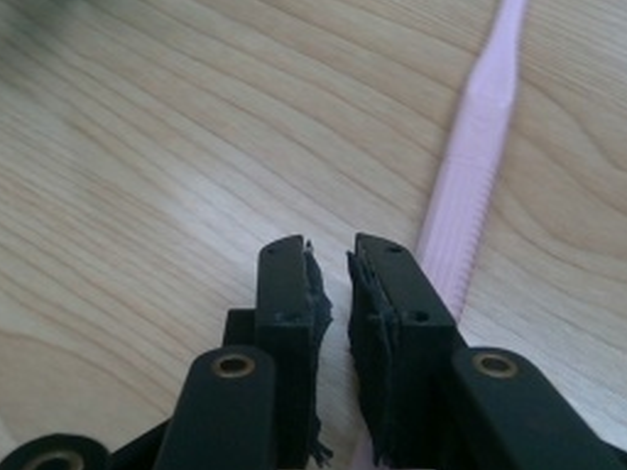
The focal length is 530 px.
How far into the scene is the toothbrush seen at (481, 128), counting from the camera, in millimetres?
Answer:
135
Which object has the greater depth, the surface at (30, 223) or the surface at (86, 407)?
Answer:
surface at (30, 223)
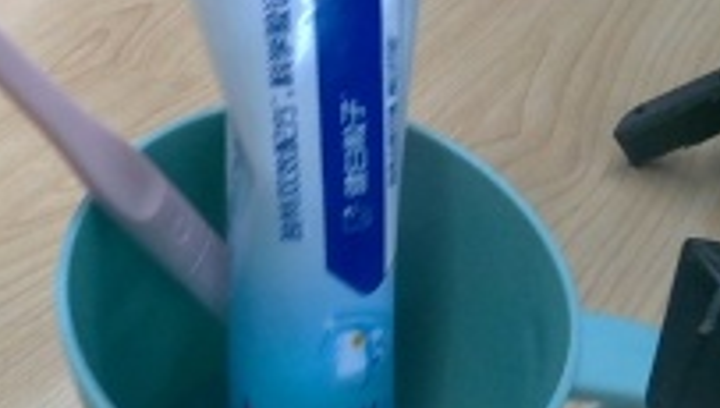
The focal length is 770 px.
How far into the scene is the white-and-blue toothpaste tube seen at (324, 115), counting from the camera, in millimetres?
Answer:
121
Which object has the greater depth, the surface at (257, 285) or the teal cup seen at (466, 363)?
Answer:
teal cup seen at (466, 363)
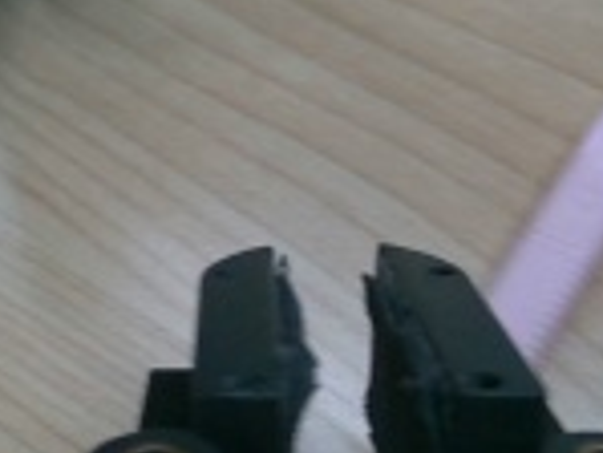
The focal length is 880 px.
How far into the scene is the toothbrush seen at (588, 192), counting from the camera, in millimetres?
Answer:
155
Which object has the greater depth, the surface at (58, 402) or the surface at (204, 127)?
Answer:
surface at (204, 127)
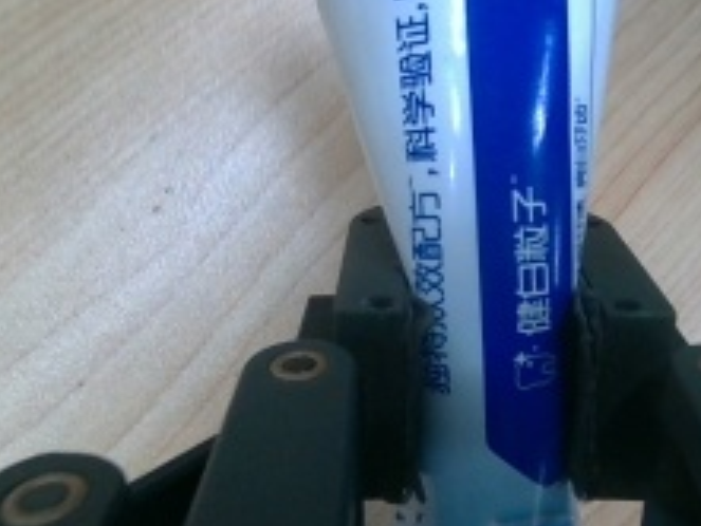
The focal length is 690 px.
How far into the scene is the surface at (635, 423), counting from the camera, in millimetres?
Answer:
78
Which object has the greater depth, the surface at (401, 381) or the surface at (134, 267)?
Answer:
surface at (134, 267)
